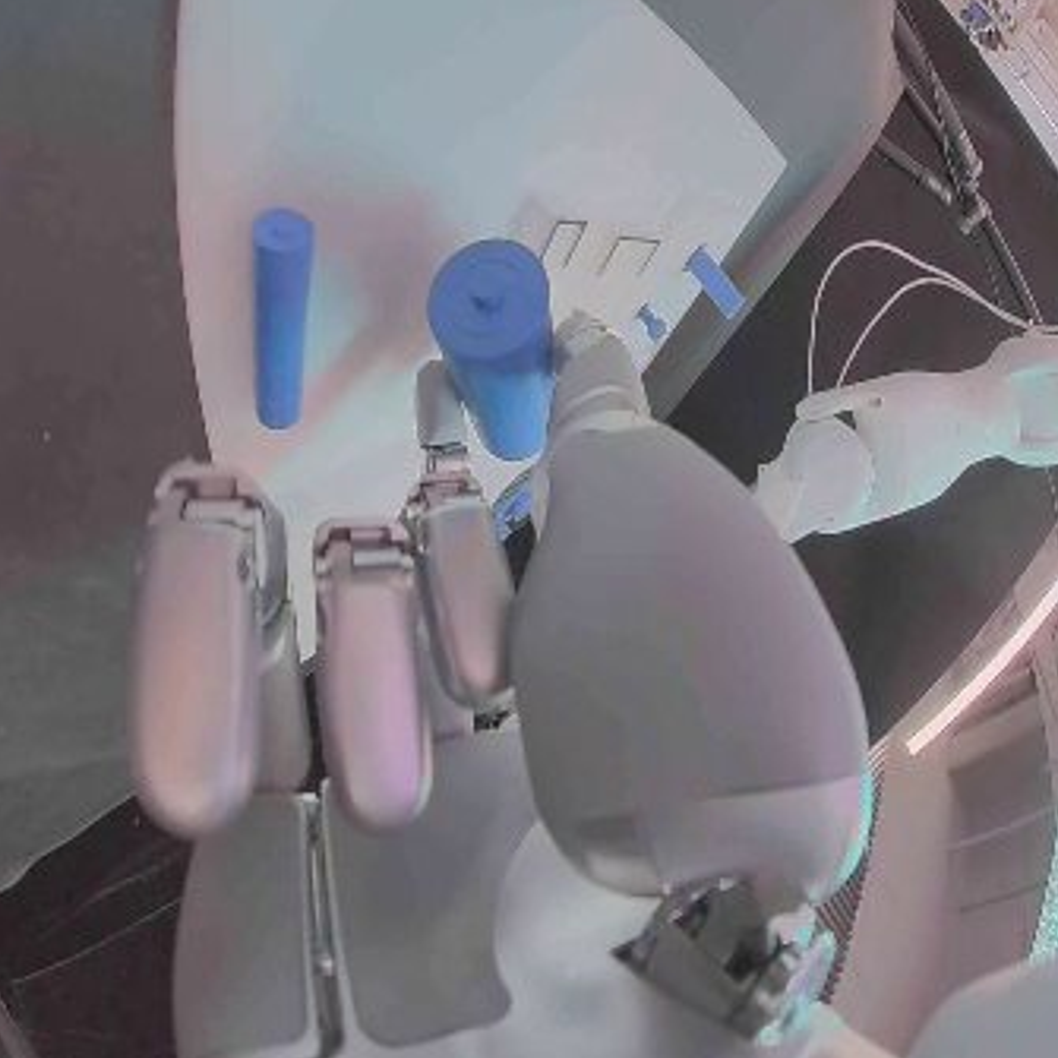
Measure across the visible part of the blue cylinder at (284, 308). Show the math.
Physical size ≈ 4.8 cm
Edge pixels: (284, 210), (284, 427)
Size in pixels = 427 - 210 = 217 px
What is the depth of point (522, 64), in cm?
9.7
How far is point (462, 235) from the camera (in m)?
0.13
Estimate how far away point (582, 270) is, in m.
0.18
